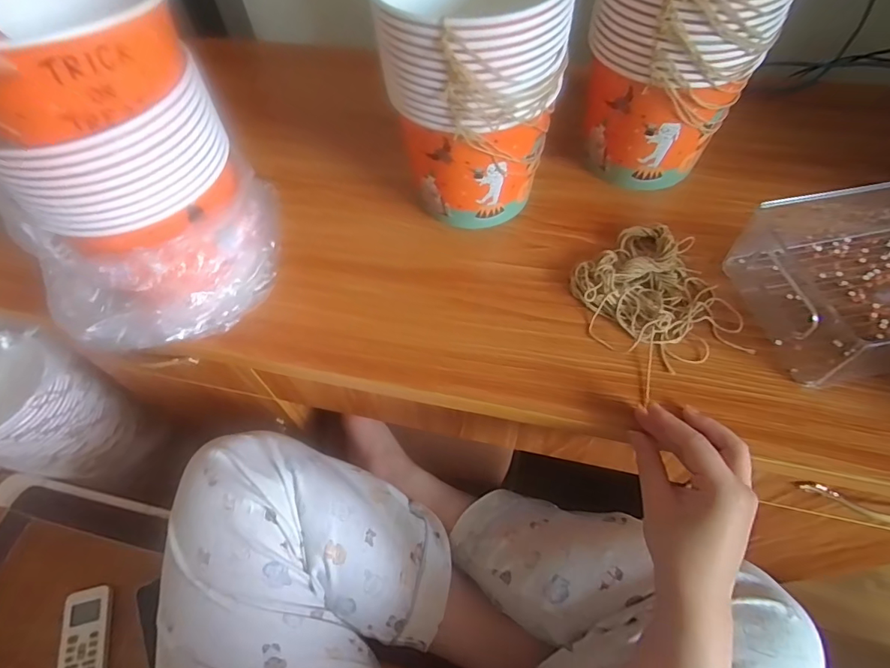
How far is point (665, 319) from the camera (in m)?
0.434
